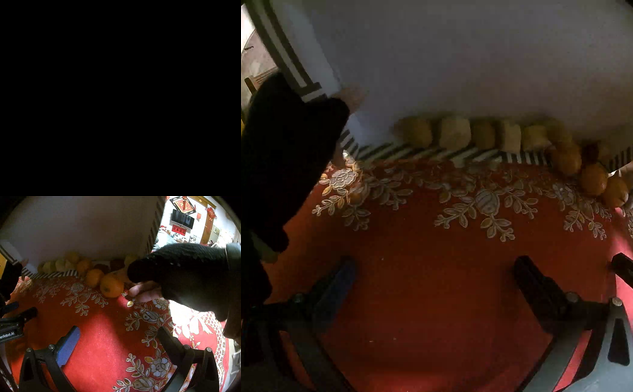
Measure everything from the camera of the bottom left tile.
How far is the red cloth near <96, 331> from me, looking through this camera in centimetres? Roughly is fine. Answer in JSON. -> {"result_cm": 11}
Which sits closer to the camera, pixel <115, 280> or pixel <123, 292>, in this frame? Answer in JSON. -> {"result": "pixel <115, 280>"}
Guess how far pixel <50, 341> is from the lens. In centimetres, please. Roughly is fine. Answer in JSON. -> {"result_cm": 10}
